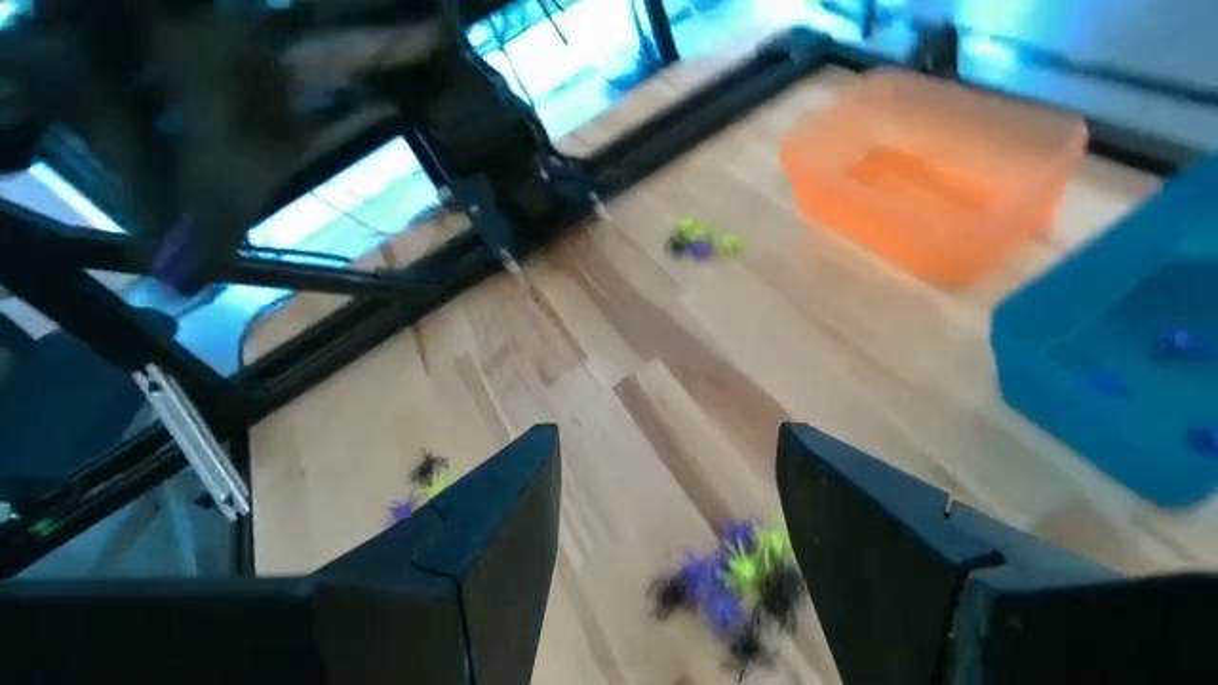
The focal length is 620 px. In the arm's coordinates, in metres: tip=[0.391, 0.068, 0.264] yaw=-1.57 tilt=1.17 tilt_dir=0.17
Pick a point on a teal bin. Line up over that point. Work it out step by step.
Teal bin: pixel (1106, 330)
Spot straight below the gripper: below the picture
Gap right in the picture ≈ 0.208 m
Gap up in the picture ≈ 0.212 m
Picture right, in the arm's axes = (cos(yaw), sin(yaw)) = (cos(-1.57), sin(-1.57)) = (0.001, -1.000)
Picture up, in the arm's axes = (-sin(yaw), cos(yaw)) = (1.000, 0.001)
Move = gap right · picture right + gap up · picture up = 0.208 · (0.001, -1.000) + 0.212 · (1.000, 0.001) = (0.212, -0.208) m
Target = tip + move = (0.391, 0.068) + (0.212, -0.208) = (0.603, -0.140) m
Distance to move = √(0.212² + (-0.208)²) = 0.297 m
Lined up before moving (within 0.02 m)? 0.297 ≥ 0.02, so no
